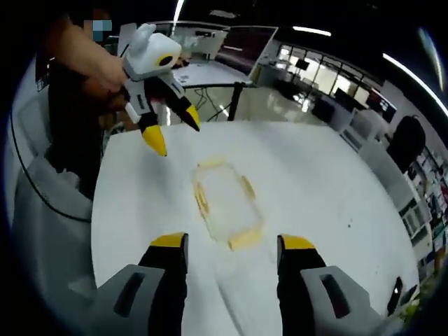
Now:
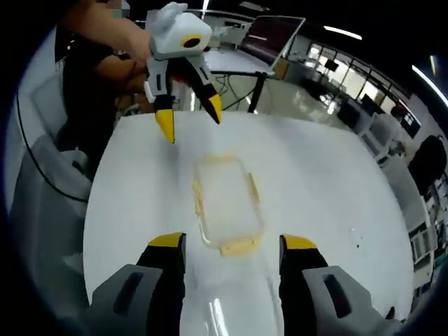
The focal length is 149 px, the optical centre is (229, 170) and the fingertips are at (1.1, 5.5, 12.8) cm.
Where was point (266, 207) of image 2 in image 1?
[262, 202]
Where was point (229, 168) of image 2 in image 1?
[222, 173]
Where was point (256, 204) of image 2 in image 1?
[253, 201]
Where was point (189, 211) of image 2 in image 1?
[193, 215]
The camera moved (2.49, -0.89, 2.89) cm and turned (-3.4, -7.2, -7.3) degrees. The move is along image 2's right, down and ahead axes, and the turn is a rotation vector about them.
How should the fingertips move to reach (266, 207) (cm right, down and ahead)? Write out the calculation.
Same point in image 1: (262, 202)
Lens distortion: too large to triangulate
Depth by eye: about 26.6 cm
Right of the camera: about 6.8 cm
Down from the camera: about 7.0 cm
Offset = (right, down, depth) - fingertips = (6.8, 7.0, 26.6) - (1.1, 5.5, 12.8) = (5.7, 1.5, 13.8) cm
Is that point where the fingertips would close? no
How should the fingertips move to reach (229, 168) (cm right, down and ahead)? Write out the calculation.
Same point in image 1: (222, 173)
Lens distortion: too large to triangulate
Depth by eye: about 30.7 cm
Right of the camera = (x - centre x) * depth / focal length = (229 - 229) * 30.7 / 149 = 0.0 cm
Down from the camera = (y - centre y) * depth / focal length = (168 - 170) * 30.7 / 149 = -0.4 cm
Offset = (right, down, depth) - fingertips = (0.0, -0.4, 30.7) - (1.1, 5.5, 12.8) = (-1.1, -5.9, 17.9) cm
Is that point where the fingertips would close? no
